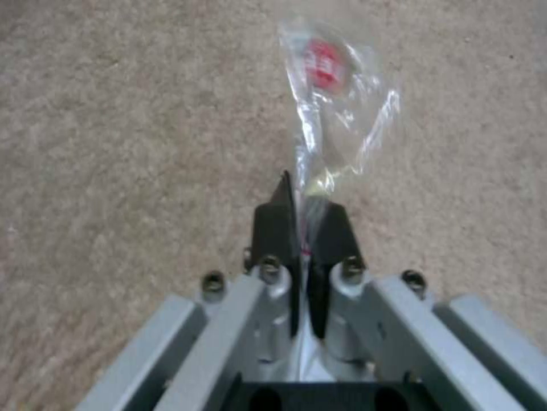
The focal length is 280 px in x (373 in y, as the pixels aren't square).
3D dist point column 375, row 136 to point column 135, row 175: 124mm
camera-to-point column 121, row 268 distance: 118mm
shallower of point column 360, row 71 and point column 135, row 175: point column 135, row 175
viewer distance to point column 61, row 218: 124mm
